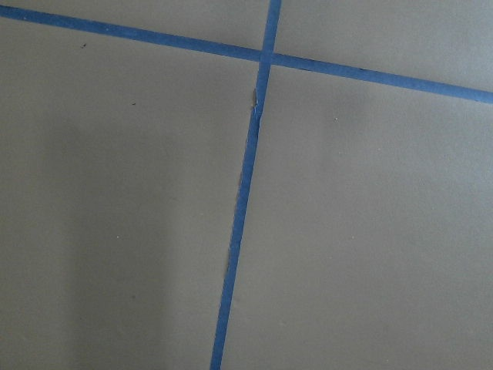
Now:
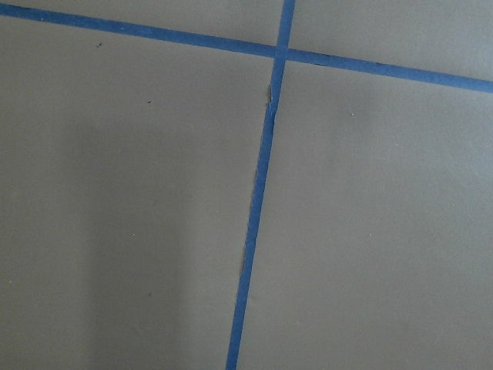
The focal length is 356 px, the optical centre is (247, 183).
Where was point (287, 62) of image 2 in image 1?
[272, 66]
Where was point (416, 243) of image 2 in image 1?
[397, 246]
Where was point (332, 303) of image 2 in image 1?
[315, 304]
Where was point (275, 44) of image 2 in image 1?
[260, 48]
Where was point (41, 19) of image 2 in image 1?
[25, 19]
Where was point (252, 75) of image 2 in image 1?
[237, 79]
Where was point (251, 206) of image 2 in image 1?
[236, 208]
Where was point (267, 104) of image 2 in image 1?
[252, 108]
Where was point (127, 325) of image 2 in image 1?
[110, 328]
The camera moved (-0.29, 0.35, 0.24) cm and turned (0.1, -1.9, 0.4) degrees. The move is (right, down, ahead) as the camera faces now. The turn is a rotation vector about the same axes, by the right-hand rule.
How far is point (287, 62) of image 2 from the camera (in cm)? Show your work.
Match in image 1: (272, 66)
Lens distortion: small
Corrected for the turn = (272, 66) rotated by (-0.1, 1.9, -0.4) degrees = (283, 66)
Shift in x = 283 - 287 = -4 px, too small to triangulate
Estimated depth: about 32.1 cm
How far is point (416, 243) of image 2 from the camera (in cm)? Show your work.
Match in image 1: (397, 246)
Lens distortion: small
Corrected for the turn = (397, 246) rotated by (-0.1, 1.9, -0.4) degrees = (412, 246)
Shift in x = 412 - 416 = -4 px, too small to triangulate
Estimated depth: about 34.2 cm
